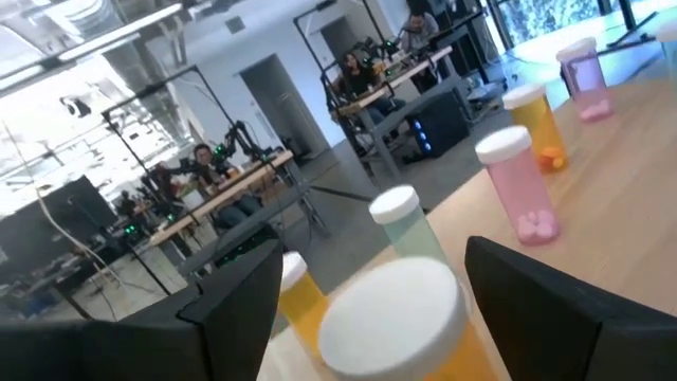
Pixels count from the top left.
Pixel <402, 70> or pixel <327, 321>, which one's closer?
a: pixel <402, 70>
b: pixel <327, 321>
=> b
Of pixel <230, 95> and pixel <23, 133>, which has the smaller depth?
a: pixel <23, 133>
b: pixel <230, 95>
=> a
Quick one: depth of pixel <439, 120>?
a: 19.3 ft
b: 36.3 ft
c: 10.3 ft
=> c
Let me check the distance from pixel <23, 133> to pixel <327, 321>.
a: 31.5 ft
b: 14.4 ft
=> b
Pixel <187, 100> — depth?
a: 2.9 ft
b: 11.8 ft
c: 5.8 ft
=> b
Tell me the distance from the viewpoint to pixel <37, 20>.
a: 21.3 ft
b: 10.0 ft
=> b
